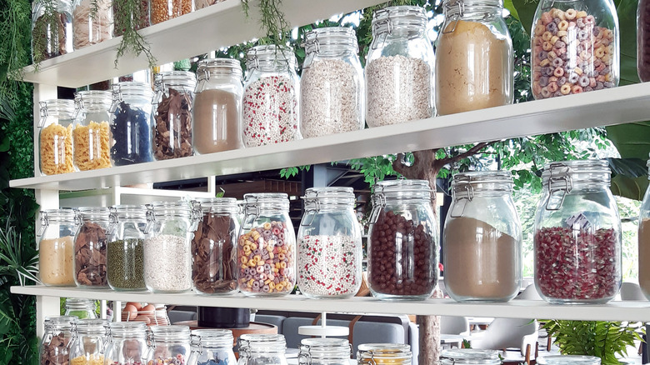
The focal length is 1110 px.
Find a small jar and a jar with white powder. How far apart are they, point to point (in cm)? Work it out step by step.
Small jar: pixel (577, 235), depth ≈ 175.2 cm
Jar with white powder: pixel (399, 67), depth ≈ 195.7 cm
Gap across the image ≈ 39.1 cm
Depth gap = 195.7 - 175.2 = 20.5 cm
Straight-line distance = sqrt(gap across the image^2 + depth gap^2) = sqrt(39.1^2 + 20.5^2) = 44.1 cm
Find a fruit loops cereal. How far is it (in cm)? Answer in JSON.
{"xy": [572, 54], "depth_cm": 171.9}
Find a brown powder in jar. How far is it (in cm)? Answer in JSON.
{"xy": [472, 69], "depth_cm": 182.8}
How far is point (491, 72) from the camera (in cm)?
182.7
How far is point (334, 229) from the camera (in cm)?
207.9
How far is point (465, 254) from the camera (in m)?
1.863
